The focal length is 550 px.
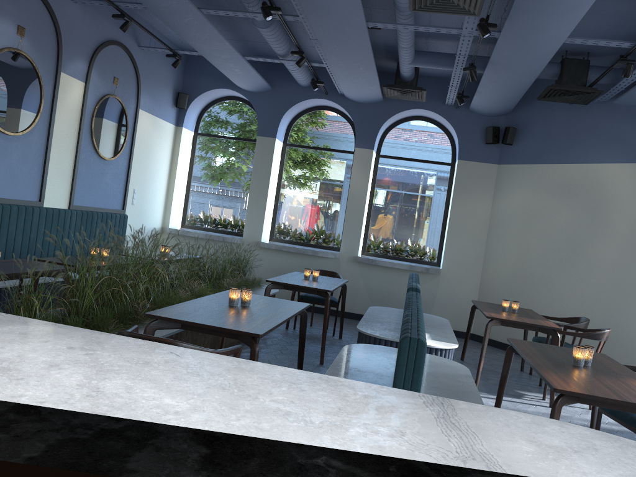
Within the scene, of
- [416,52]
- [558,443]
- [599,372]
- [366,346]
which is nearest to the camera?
[558,443]

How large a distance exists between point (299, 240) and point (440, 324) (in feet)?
11.6

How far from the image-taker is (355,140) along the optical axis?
8665 millimetres

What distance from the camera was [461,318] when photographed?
330 inches

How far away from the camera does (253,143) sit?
31.1 ft

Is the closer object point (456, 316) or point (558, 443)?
point (558, 443)

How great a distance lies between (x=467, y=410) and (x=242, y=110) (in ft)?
29.6

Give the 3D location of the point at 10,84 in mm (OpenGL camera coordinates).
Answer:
(-3049, 1523, -5457)

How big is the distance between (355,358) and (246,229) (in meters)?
5.19

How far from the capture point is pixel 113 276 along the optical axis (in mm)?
3797

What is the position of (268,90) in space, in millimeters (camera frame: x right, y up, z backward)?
(-797, 2391, -8892)

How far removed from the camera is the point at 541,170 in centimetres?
770

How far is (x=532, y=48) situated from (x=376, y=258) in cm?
425

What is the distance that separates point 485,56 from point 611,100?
5.67 ft

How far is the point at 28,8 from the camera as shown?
5.57 meters

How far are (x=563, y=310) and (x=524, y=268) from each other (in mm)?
806

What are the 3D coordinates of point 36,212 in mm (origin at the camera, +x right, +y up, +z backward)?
(-3067, 288, -6011)

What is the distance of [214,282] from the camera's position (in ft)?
21.6

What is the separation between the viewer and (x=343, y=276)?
870 cm

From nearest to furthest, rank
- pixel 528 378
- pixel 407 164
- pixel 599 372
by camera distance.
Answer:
pixel 599 372 < pixel 528 378 < pixel 407 164

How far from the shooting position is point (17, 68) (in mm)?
5511

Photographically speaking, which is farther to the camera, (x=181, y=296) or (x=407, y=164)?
(x=407, y=164)

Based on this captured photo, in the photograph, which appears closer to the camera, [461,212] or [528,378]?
[528,378]
